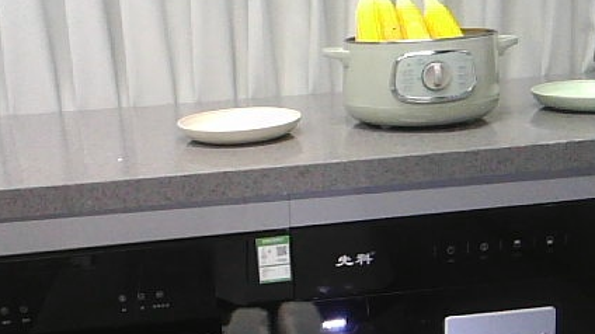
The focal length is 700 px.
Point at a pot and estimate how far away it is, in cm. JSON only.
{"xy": [406, 82], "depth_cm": 100.0}
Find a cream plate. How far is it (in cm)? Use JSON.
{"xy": [590, 98], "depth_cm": 106.5}
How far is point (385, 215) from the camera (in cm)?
93.6
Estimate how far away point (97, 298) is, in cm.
92.3
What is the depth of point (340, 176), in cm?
90.5
